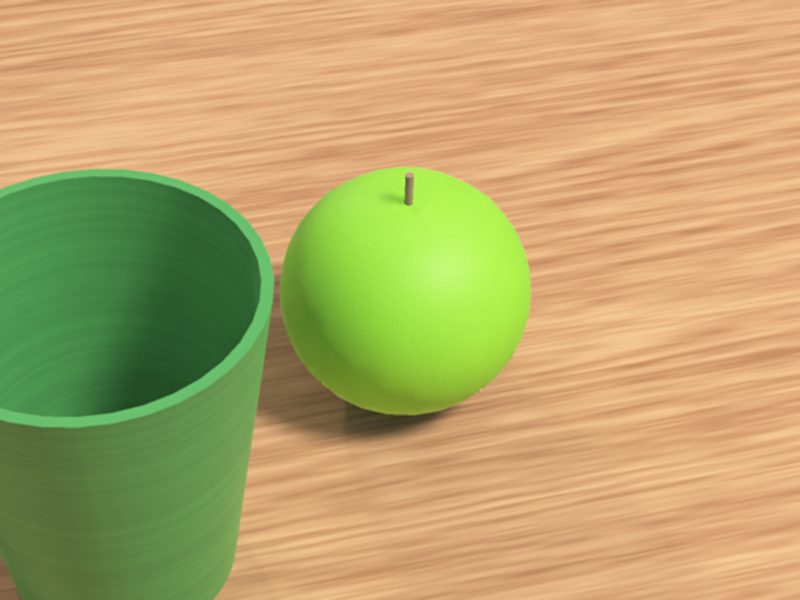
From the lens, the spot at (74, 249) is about 43.2 cm away.
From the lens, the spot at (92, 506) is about 38.5 cm away.
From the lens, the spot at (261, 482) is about 47.8 cm away.
